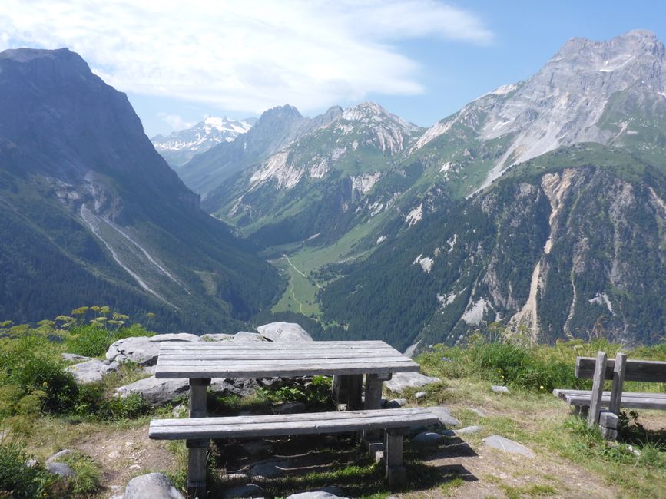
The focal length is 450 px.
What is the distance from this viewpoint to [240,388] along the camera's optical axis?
34.8 ft

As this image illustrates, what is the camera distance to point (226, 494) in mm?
6977

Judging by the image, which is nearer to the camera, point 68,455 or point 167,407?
point 68,455

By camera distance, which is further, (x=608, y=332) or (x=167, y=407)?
(x=608, y=332)

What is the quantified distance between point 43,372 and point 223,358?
4.31 m

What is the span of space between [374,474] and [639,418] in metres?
7.53

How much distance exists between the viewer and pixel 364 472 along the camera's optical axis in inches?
311

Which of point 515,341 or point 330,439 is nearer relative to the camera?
point 330,439

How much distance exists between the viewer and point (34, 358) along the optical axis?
984 cm

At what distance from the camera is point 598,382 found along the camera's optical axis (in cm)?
872

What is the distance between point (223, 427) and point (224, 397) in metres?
3.50

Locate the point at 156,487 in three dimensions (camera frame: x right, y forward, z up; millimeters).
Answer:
(-2478, 6254, -3346)

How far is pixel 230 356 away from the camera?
28.2 feet

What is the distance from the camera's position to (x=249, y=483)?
7398mm

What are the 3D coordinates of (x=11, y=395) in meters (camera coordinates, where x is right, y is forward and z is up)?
(-6.21, 8.60, -2.82)

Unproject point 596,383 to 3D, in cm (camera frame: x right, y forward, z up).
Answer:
(519, 878, -264)

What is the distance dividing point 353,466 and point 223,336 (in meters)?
8.82

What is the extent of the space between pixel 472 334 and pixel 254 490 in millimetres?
11193

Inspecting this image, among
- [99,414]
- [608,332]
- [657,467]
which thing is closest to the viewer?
[657,467]

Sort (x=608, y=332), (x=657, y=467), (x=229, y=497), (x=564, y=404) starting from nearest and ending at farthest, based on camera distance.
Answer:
1. (x=229, y=497)
2. (x=657, y=467)
3. (x=564, y=404)
4. (x=608, y=332)

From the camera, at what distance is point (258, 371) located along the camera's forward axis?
7.88 meters

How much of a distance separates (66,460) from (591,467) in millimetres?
9193

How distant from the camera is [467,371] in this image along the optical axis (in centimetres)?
1380
